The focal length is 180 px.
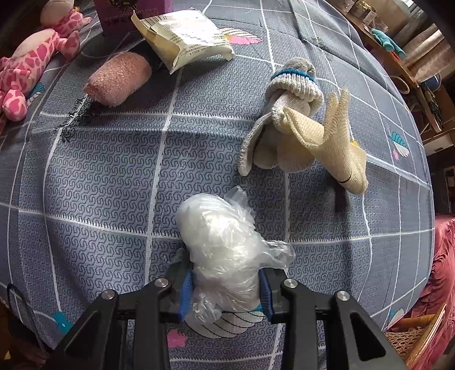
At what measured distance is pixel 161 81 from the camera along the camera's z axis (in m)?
0.154

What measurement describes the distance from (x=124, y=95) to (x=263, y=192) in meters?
0.145

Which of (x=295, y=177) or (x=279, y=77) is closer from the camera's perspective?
(x=279, y=77)

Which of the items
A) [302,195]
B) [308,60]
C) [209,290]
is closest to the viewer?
[209,290]

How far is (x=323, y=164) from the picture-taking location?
0.101m

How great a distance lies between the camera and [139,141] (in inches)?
5.16

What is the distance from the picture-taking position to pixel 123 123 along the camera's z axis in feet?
0.439

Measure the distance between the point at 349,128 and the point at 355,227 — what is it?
0.400 ft

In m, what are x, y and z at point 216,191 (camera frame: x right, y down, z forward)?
(-0.008, 0.005, 0.133)

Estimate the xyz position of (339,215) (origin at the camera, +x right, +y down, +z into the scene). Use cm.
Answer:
(10.5, 2.6, 14.5)

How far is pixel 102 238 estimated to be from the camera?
0.106 meters

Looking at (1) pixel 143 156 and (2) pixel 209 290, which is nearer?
(2) pixel 209 290

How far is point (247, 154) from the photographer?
4.89 inches

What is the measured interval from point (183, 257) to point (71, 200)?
106 millimetres

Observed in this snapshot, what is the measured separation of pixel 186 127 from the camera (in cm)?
14.1

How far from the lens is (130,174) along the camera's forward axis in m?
0.124

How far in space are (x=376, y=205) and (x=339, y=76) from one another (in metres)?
0.203
